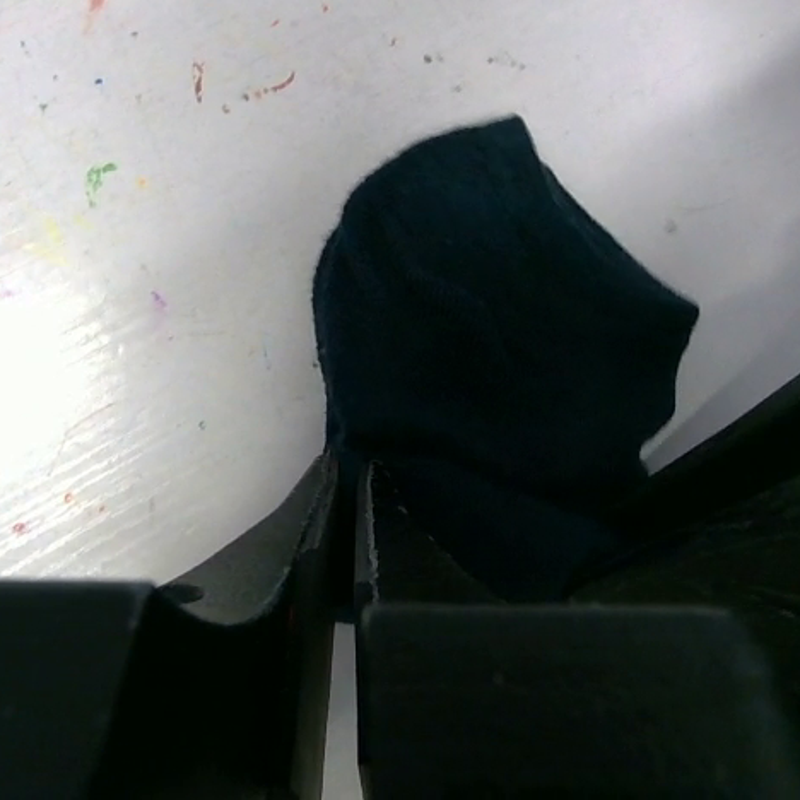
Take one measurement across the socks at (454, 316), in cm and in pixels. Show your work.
Actual size ≈ 9.9 cm
Endpoints: (348, 202), (621, 494)
Apparent size = √((621 − 348)² + (494 − 202)²) = 400 px
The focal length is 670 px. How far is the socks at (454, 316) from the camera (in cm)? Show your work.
Distance from the camera = focal length × actual size / apparent size = 670 × 9.9 / 400 = 16.6 cm
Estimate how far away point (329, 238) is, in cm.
16.0
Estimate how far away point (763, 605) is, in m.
0.119
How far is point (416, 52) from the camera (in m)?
0.164
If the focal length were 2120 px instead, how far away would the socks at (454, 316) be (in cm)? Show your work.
Distance from the camera = focal length × actual size / apparent size = 2120 × 9.9 / 400 = 52.5 cm
